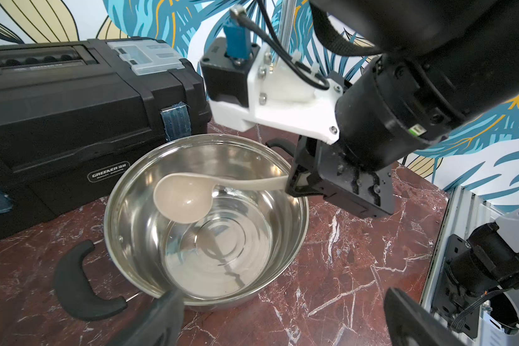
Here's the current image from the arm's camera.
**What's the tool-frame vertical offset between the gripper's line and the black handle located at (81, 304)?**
Around 8.8 cm down, I think.

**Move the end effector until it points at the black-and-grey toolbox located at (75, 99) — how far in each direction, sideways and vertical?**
28.0 cm left and 4.8 cm up, then it's aligned.

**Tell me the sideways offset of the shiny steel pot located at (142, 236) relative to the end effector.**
19.8 cm left to line up with the shiny steel pot.

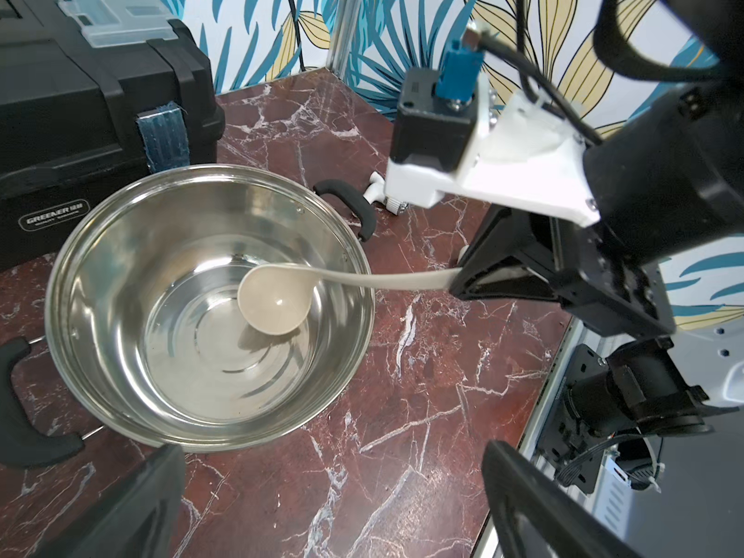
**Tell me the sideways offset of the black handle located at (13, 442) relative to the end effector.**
18.1 cm left to line up with the black handle located at (13, 442).

